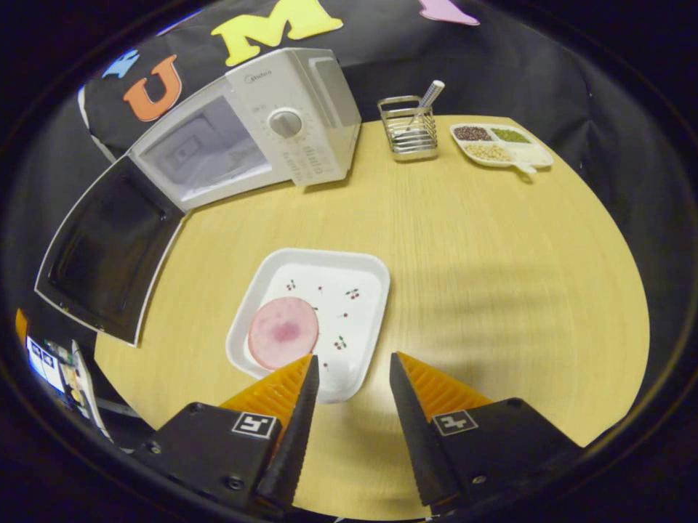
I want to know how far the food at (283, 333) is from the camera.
Roughly 8.2 in from the viewpoint.
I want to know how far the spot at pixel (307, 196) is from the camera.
Roughly 13.3 in from the viewpoint.
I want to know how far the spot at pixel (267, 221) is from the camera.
Roughly 13.0 in from the viewpoint.
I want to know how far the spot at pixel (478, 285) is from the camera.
Roughly 7.4 in from the viewpoint.
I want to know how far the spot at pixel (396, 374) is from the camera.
Roughly 4.7 in from the viewpoint.
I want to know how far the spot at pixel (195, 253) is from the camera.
Roughly 13.4 in from the viewpoint.
